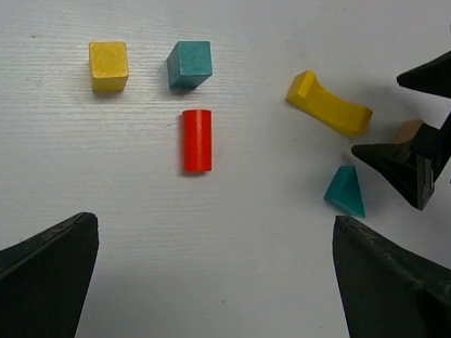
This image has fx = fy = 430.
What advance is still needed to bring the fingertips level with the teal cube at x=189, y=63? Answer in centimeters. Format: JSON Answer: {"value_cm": 17.9}
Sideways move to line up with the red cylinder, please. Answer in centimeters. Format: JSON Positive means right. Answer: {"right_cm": -2.1}
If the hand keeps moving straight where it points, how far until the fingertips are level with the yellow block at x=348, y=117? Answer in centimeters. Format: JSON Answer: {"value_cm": 21.0}
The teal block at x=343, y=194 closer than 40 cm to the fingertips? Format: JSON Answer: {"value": true}
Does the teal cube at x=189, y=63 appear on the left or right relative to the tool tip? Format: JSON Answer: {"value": "left"}
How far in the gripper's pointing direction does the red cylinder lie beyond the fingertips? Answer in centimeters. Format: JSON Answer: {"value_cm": 16.7}
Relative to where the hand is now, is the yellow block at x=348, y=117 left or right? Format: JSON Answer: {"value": "right"}
